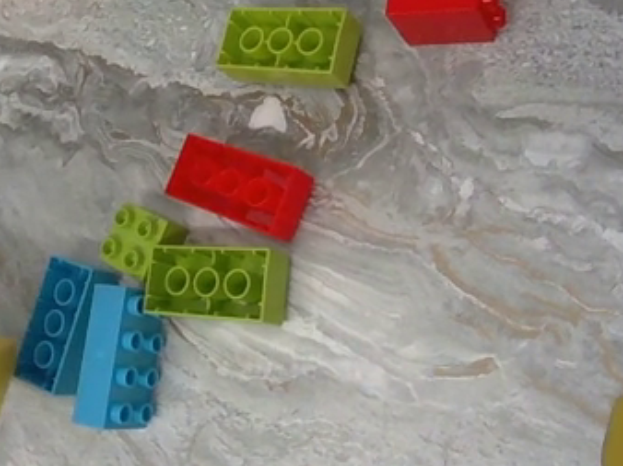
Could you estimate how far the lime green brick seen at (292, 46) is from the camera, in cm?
33.5
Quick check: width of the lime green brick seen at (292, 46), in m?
0.038
